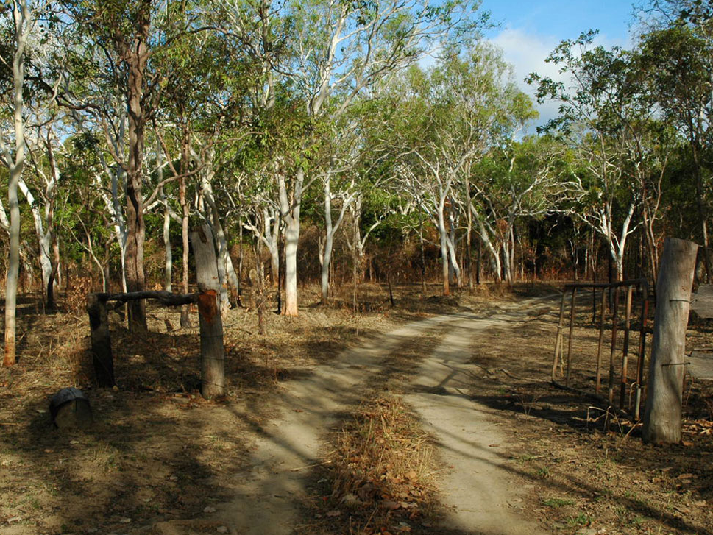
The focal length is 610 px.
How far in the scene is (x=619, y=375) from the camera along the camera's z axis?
390 inches

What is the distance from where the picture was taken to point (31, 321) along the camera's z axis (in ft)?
45.9

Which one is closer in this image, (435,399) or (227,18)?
(435,399)

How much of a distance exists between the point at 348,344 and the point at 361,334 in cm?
200

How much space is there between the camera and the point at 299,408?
830cm

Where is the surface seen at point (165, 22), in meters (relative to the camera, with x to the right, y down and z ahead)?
(-4.09, -5.26, 13.10)

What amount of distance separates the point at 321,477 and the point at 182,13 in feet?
34.5

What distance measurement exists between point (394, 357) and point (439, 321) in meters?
8.79

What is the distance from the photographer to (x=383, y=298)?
28.9 m

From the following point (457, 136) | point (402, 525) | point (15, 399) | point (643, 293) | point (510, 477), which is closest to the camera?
point (402, 525)

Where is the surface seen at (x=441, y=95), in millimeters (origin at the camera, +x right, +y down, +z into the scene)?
(4227, -8593, 30364)

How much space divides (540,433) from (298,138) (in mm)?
9974

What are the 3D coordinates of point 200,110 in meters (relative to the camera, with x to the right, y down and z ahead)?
(-3.82, -3.85, 14.91)

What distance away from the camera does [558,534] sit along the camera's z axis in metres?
4.23

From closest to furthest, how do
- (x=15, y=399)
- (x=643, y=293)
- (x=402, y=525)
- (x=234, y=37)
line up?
(x=402, y=525) → (x=643, y=293) → (x=15, y=399) → (x=234, y=37)

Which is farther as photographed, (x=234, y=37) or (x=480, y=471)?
(x=234, y=37)

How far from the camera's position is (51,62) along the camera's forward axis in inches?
547

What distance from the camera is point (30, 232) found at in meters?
33.2

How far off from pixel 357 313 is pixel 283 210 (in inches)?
177

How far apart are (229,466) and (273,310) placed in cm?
1393

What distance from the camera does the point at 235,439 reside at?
6.66 metres

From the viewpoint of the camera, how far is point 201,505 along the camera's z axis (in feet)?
16.0

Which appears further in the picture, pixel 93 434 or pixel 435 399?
pixel 435 399
